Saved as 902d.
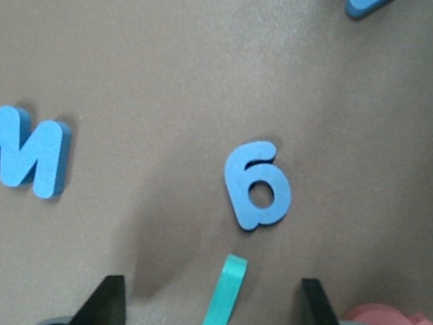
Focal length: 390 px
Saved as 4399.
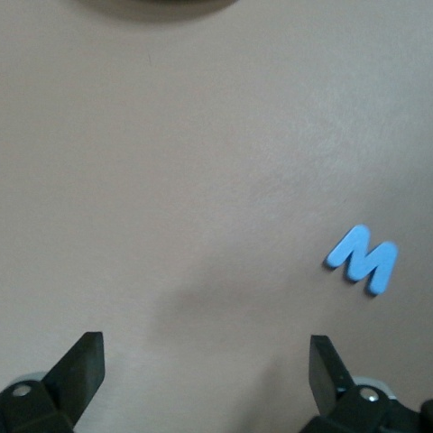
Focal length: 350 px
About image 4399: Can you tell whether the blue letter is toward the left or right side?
right
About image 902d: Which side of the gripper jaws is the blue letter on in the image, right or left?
left
